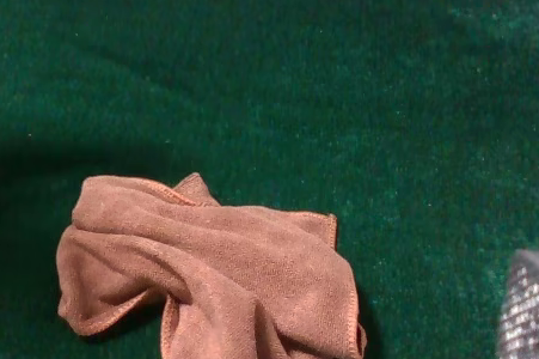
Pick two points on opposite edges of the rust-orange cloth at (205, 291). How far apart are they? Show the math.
Physical span ≈ 17.4 cm
Edges: (60, 291), (356, 291)
Span in the image = 356 - 60 = 296 px
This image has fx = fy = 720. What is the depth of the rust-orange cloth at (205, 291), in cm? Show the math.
Depth = focal length * physical span / span in the image = 720 * 17.4 / 296 = 42.3 cm
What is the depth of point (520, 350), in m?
0.119
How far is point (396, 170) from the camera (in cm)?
50.3
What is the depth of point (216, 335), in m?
0.387
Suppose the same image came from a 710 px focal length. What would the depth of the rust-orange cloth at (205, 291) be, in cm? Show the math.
Depth = focal length * physical span / span in the image = 710 * 17.4 / 296 = 41.7 cm
